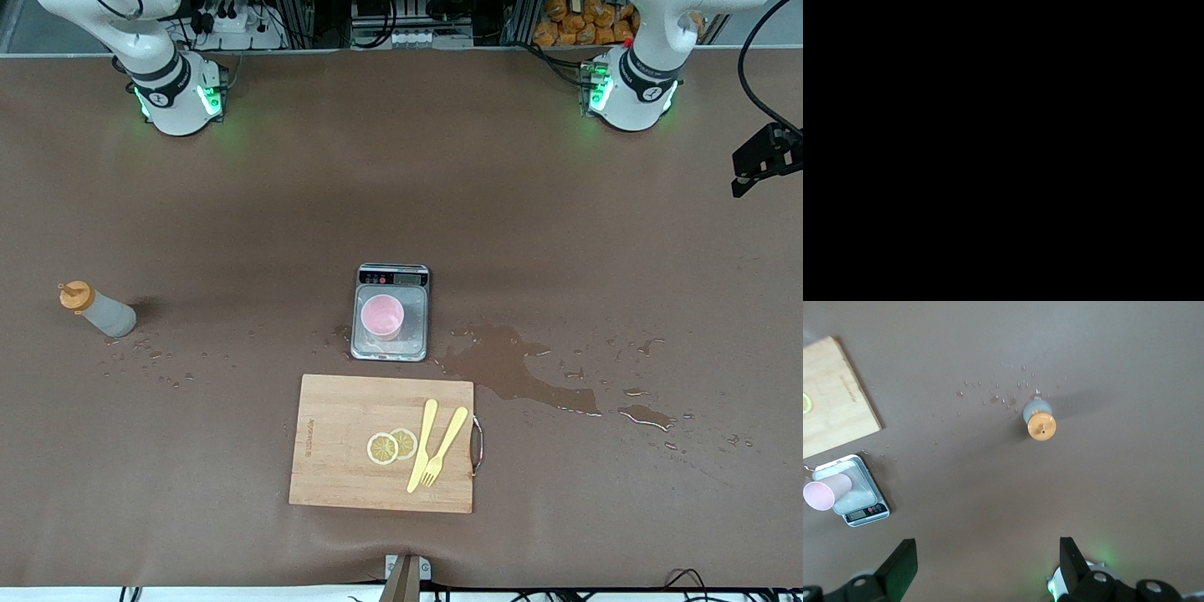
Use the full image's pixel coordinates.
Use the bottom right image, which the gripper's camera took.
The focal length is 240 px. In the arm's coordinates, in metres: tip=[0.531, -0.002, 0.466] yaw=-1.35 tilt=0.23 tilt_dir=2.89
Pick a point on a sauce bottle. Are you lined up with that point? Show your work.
Sauce bottle: at (1038, 420)
Where the gripper would land: (1018, 417)
Offset right in the picture ≈ 0.045 m
Offset up in the picture ≈ 0.023 m
Picture right, in the arm's axes = (cos(yaw), sin(yaw)) = (cos(-1.35), sin(-1.35)) = (0.219, -0.976)
Picture up, in the arm's axes = (-sin(yaw), cos(yaw)) = (0.976, 0.219)
Move = offset right · picture right + offset up · picture up = 0.045 · (0.219, -0.976) + 0.023 · (0.976, 0.219) = (0.032, -0.039) m
Target = tip + move = (0.531, -0.002) + (0.032, -0.039) = (0.563, -0.041) m
Distance to move = √(0.032² + (-0.039)²) = 0.050 m
Lined up (within 0.02 m)? 0.050 ≥ 0.02, so no
